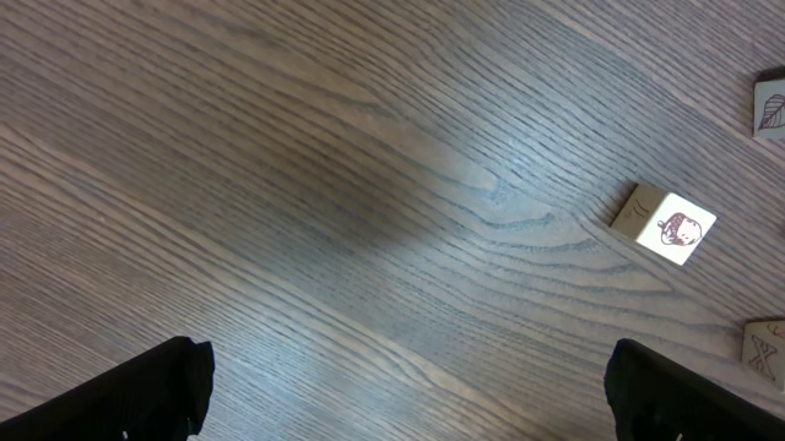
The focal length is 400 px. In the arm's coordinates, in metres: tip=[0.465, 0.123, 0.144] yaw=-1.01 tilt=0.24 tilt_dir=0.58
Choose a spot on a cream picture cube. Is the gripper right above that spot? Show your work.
Cream picture cube: pixel (764, 99)
Spot straight below the gripper: (394, 225)
Offset right in the image ≈ 0.199 m
Offset up in the image ≈ 0.074 m
Image right, in the arm's axes = (cos(yaw), sin(yaw)) = (cos(-1.01), sin(-1.01)) = (0.532, -0.847)
Image up, in the arm's axes = (-sin(yaw), cos(yaw)) = (0.847, 0.532)
Move = offset right * image right + offset up * image up = 0.199 * (0.532, -0.847) + 0.074 * (0.847, 0.532) = (0.169, -0.129) m
Goal = tip + move = (0.465, 0.123) + (0.169, -0.129) = (0.634, -0.006) m
Distance to move = sqrt(0.169^2 + (-0.129)^2) = 0.213 m
Lined up (within 0.02 m)? 0.213 >= 0.02, so no
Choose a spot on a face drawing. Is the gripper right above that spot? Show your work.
Face drawing: pixel (682, 232)
Spot straight below the gripper: (394, 225)
Offset right in the image ≈ 0.151 m
Offset up in the image ≈ 0.005 m
Image right, in the arm's axes = (cos(yaw), sin(yaw)) = (cos(-1.01), sin(-1.01)) = (0.532, -0.847)
Image up, in the arm's axes = (-sin(yaw), cos(yaw)) = (0.847, 0.532)
Move = offset right * image right + offset up * image up = 0.151 * (0.532, -0.847) + 0.005 * (0.847, 0.532) = (0.085, -0.125) m
Goal = tip + move = (0.465, 0.123) + (0.085, -0.125) = (0.550, -0.002) m
Distance to move = sqrt(0.085^2 + (-0.125)^2) = 0.151 m
Lined up (within 0.02 m)? 0.151 >= 0.02, so no
